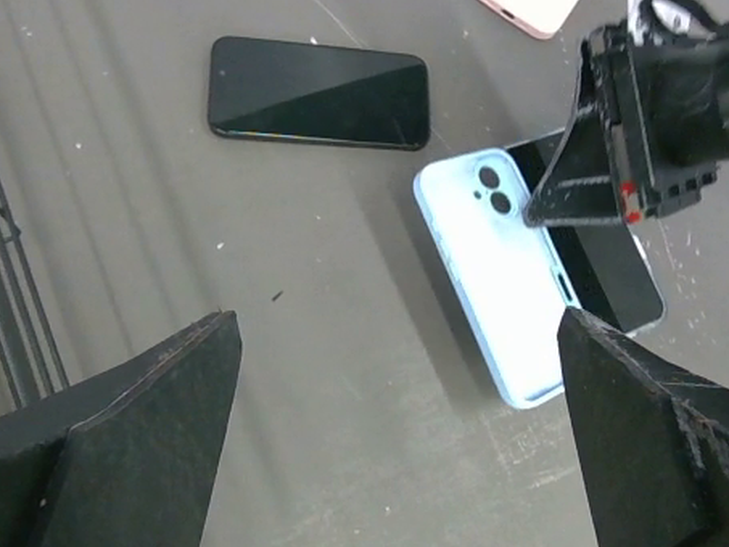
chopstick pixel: chopstick not visible
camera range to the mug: mug not visible
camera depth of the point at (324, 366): 38.2 cm
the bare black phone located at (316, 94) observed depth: 41.7 cm
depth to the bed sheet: no bed sheet in view
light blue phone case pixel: (507, 285)
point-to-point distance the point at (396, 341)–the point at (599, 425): 27.7 cm
